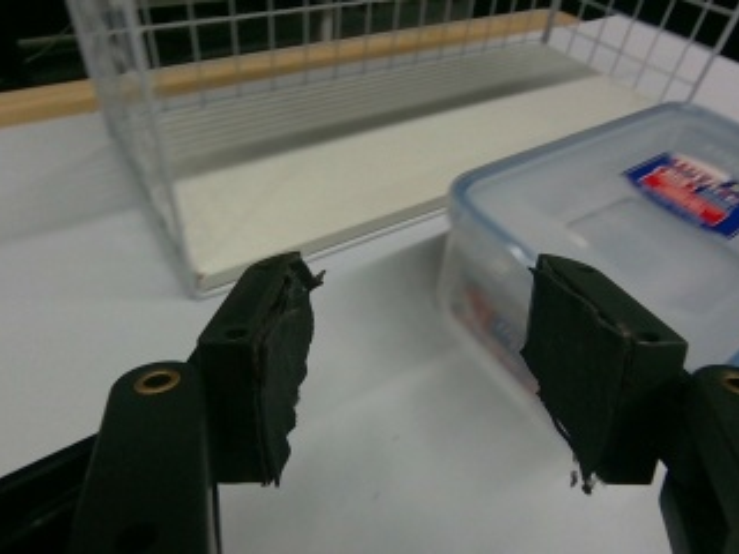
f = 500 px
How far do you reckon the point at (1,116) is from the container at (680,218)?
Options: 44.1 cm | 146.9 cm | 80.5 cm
44.1 cm
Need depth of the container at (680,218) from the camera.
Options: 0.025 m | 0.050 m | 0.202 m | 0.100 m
0.202 m
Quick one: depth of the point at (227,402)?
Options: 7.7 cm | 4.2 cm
7.7 cm
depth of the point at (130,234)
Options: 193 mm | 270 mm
270 mm
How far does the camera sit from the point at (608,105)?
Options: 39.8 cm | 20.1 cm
39.8 cm
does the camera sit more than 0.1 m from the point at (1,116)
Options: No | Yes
Yes
